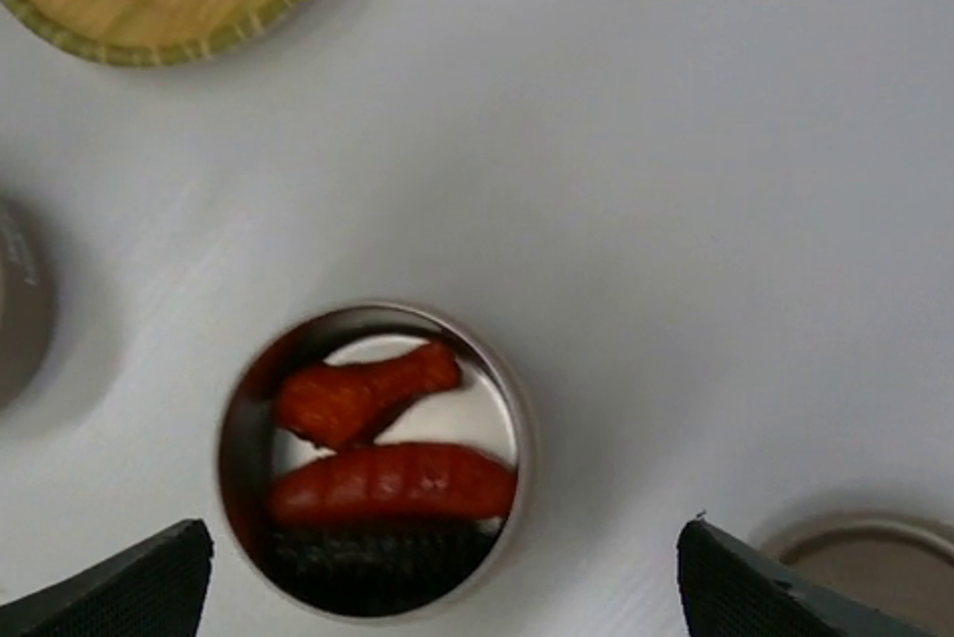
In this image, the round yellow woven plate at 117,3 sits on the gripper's left.
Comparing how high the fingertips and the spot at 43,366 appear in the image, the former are lower.
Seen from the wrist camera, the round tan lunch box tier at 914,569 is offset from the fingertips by 6.8 inches right.
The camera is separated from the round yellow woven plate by 12.7 inches.
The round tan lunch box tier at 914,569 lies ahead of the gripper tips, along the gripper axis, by 2.6 inches.
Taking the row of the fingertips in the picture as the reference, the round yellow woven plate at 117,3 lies above it.
